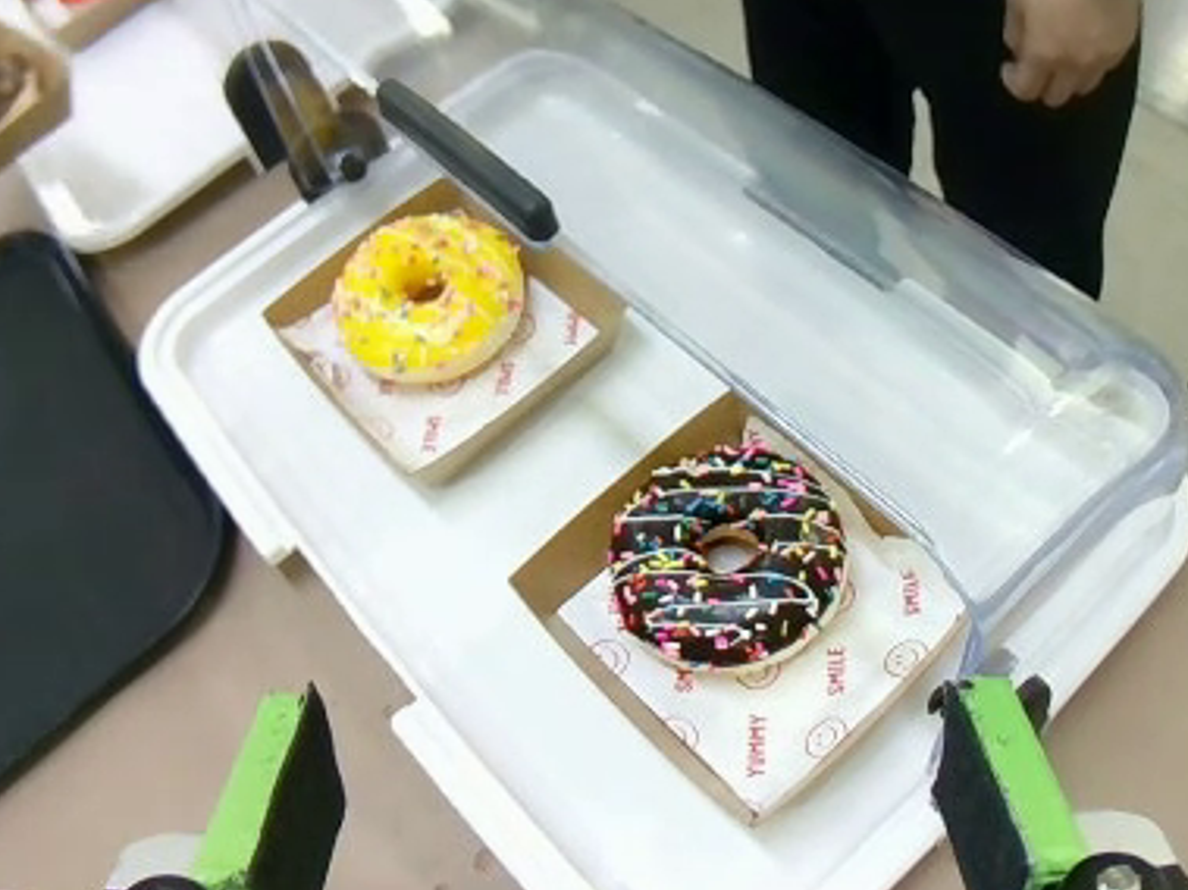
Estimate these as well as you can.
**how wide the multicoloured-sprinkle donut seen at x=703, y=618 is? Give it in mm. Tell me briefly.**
Approximately 88 mm.

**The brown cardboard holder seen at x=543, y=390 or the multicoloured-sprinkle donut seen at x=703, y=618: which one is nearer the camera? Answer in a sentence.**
It's the multicoloured-sprinkle donut.

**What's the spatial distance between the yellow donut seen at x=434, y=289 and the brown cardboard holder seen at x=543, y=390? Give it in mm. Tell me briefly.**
~80 mm

